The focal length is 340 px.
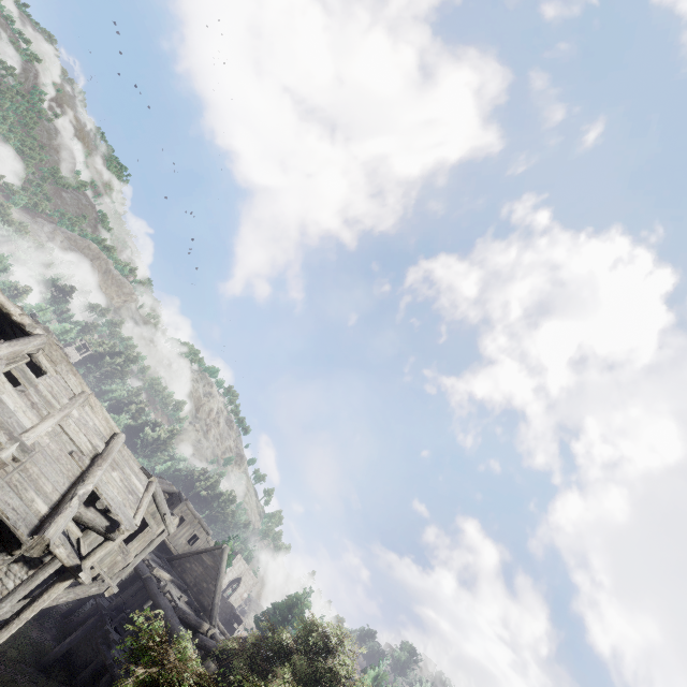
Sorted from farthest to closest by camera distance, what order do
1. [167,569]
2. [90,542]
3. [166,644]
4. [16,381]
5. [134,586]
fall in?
[167,569], [134,586], [16,381], [90,542], [166,644]

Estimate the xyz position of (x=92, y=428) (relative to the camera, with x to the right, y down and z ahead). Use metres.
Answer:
(-9.25, 3.15, 12.68)

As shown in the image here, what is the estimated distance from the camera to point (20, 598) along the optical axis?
11773mm

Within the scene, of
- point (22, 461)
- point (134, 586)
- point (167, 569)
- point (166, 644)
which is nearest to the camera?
point (166, 644)

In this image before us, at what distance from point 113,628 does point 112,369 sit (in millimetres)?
72755

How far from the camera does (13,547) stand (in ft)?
27.3

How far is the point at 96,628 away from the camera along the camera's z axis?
20.4 m

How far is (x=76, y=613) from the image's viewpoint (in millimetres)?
24172

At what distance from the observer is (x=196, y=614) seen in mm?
19000

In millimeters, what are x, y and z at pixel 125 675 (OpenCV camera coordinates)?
(-9425, 14334, 14820)

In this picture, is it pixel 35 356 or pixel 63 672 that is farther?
pixel 63 672

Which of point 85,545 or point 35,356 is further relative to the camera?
point 35,356

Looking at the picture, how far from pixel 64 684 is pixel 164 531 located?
34.0 ft

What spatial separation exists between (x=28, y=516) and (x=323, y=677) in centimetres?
1169

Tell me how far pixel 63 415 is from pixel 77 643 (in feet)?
59.9

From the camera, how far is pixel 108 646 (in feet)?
54.5

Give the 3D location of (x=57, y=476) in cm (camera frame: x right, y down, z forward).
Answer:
(-830, 384, 996)

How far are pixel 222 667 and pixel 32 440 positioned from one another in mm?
14237

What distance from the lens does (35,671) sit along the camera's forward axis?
1622 cm

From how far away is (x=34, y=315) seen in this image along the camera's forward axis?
38875mm

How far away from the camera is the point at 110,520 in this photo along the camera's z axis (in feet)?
38.3

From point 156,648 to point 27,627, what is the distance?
20011 mm

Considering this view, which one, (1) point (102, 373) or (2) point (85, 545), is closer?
(2) point (85, 545)
